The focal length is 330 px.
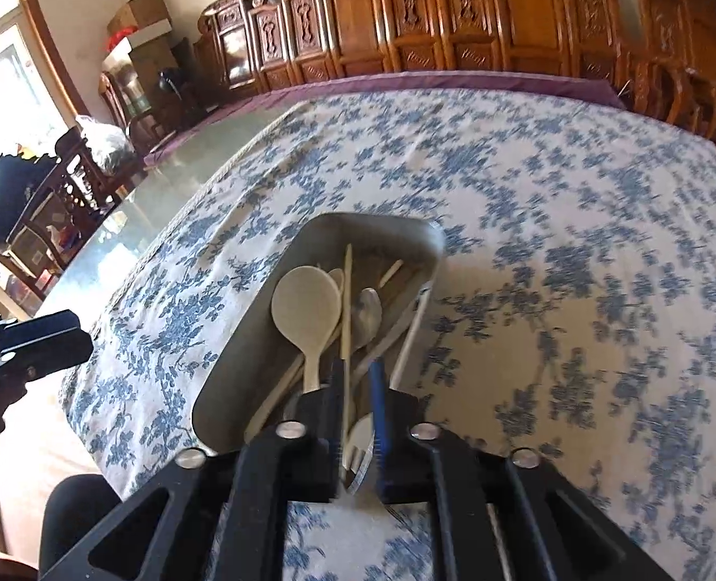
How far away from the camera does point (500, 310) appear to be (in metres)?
0.24

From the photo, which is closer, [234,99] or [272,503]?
[272,503]

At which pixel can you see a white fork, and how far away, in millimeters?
[360,447], 187 millimeters

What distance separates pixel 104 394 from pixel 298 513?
27.9 centimetres

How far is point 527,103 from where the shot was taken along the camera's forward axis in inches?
18.14

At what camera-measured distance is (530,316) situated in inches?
8.97

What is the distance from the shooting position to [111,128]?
4.322ft

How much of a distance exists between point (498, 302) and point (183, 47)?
2243 mm

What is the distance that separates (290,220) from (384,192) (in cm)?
11.8

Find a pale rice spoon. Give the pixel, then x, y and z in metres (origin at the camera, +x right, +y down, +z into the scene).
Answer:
(307, 304), at (-0.038, 0.011, 0.244)

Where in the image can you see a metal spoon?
(371, 312)

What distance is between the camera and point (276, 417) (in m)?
0.22

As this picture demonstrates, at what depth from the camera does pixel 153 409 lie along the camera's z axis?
25.6cm

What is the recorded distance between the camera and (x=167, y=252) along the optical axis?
1.387 ft

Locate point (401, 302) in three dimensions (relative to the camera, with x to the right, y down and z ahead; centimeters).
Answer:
(3.5, 1.0, 26.6)

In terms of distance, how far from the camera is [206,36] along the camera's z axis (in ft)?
4.21

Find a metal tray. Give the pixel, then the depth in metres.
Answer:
(249, 349), 0.231 metres

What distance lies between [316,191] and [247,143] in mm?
313

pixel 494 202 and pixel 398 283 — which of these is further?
pixel 494 202

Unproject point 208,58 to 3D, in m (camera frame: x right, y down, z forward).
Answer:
(-0.869, -1.350, 1.383)
